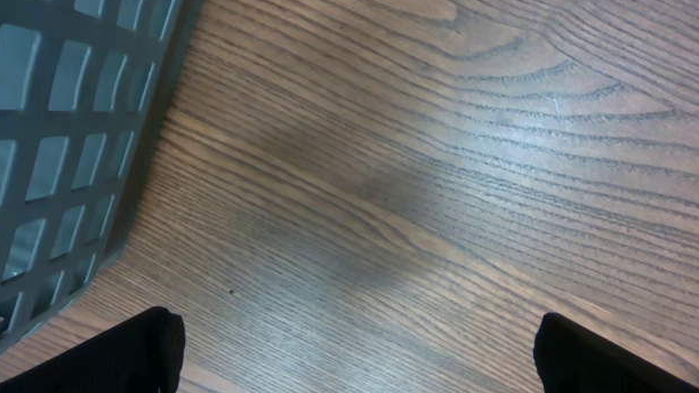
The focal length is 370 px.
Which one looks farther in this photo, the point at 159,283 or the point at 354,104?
the point at 159,283

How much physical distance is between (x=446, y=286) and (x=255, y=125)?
156 millimetres

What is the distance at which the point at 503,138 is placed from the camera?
0.214 m

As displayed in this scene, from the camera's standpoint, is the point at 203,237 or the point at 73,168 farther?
the point at 203,237

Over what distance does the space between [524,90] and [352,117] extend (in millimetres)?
100

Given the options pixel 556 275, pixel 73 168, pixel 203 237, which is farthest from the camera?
pixel 203 237

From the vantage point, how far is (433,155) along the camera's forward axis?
220 millimetres

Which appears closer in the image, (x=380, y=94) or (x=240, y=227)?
(x=380, y=94)

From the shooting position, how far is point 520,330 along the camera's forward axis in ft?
0.763

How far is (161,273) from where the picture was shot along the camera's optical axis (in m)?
0.254

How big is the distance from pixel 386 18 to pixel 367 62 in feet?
0.085

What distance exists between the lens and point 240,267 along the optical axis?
24.7 cm

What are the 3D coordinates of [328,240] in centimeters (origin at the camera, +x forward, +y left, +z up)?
(23.7, 1.3, -2.8)

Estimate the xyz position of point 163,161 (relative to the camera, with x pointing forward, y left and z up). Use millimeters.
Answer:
(240, 119, 22)

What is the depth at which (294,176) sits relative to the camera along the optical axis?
232 millimetres

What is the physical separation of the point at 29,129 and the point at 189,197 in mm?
118

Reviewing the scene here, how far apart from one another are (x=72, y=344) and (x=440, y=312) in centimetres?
26.6

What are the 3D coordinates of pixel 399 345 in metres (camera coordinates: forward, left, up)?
(0.243, -0.033, -0.098)

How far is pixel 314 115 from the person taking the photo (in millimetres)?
225

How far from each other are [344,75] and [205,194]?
4.57 inches

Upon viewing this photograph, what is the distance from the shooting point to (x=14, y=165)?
126mm

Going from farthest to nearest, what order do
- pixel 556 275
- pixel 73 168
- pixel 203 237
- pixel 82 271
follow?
1. pixel 203 237
2. pixel 556 275
3. pixel 82 271
4. pixel 73 168

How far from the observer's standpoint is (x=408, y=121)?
0.219 metres
